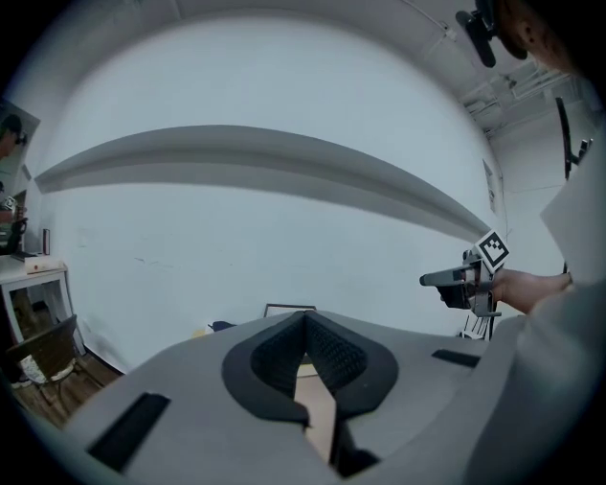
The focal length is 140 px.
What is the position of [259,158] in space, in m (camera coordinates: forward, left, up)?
(0.531, 0.176, 0.342)

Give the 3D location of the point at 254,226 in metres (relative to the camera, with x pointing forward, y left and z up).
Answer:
(0.541, 0.188, 0.061)

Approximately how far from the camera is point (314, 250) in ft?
1.934

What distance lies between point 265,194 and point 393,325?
97.1 cm

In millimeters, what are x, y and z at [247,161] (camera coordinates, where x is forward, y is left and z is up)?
(523, 226, 329)

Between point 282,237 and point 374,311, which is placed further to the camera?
point 374,311

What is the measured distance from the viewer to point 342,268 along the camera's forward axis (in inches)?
24.29

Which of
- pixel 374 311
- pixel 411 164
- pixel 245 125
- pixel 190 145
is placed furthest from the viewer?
pixel 374 311

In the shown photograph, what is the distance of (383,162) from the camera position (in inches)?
18.43

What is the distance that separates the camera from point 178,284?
48.3 cm

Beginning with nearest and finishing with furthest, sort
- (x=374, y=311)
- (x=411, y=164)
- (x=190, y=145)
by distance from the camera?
(x=190, y=145) → (x=411, y=164) → (x=374, y=311)

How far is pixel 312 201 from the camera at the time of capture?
580 mm

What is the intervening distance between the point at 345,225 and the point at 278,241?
11.53 inches

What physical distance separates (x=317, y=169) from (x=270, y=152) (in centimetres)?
20.5

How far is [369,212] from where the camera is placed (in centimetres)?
63.5

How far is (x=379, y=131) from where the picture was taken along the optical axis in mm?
457

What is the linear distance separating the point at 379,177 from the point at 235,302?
0.820 m

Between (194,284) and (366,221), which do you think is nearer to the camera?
(194,284)

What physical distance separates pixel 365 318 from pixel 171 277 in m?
0.913

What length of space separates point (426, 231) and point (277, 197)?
34.76 inches

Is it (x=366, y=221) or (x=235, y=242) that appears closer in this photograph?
(x=235, y=242)

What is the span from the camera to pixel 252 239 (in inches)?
21.30

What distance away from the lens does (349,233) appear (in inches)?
24.35
